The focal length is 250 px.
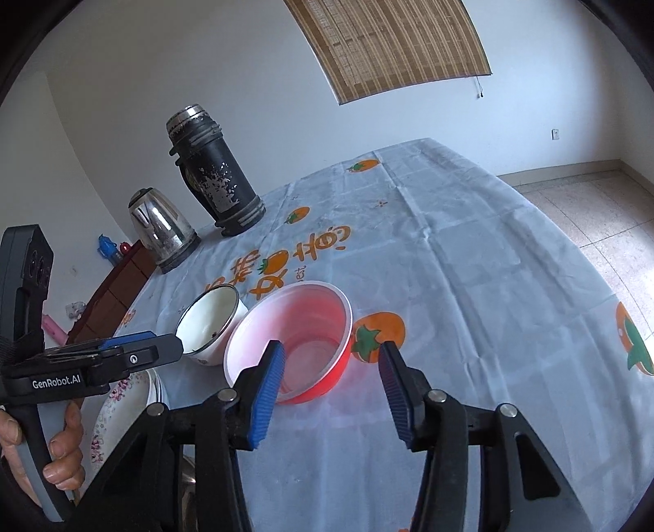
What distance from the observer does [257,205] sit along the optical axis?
56.2 cm

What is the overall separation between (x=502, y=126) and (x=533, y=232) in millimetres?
1881

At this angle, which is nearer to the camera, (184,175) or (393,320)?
(393,320)

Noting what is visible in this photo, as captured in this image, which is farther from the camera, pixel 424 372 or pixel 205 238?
pixel 205 238

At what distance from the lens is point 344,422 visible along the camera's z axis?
17.1 cm

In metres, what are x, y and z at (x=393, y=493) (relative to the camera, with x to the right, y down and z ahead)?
(0.042, 0.139, 0.117)

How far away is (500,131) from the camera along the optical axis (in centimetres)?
132.1

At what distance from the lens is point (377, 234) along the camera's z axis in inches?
13.13

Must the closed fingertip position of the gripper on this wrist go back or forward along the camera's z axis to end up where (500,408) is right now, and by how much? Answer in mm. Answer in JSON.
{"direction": "back", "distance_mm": 63}

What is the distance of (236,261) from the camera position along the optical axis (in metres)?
0.450

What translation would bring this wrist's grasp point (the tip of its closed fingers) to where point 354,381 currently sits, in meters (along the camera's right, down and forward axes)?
(0.019, 0.045, 0.066)

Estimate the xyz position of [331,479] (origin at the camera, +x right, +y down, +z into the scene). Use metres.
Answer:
(0.002, 0.141, 0.139)

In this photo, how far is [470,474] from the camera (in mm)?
106

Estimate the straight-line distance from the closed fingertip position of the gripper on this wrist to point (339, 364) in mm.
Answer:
41

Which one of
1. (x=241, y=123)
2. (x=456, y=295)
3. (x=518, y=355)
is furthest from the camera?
(x=241, y=123)

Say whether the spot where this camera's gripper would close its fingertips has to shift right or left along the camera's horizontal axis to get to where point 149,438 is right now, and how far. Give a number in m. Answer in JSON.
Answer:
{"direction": "left", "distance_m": 0.058}

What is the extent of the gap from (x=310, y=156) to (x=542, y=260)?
1.734 meters

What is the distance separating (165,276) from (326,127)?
4.735ft

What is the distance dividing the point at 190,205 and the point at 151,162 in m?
0.581

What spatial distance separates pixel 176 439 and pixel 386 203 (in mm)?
398

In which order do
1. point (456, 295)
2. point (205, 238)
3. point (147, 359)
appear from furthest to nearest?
point (205, 238)
point (456, 295)
point (147, 359)

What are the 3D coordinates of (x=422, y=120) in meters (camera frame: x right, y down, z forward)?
(0.640, -1.113, 1.395)

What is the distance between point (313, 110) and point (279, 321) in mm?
1681

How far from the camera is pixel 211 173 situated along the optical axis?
0.468 m

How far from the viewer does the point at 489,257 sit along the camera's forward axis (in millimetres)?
225

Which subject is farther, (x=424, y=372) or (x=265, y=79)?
(x=265, y=79)

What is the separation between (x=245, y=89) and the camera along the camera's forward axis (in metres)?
1.286
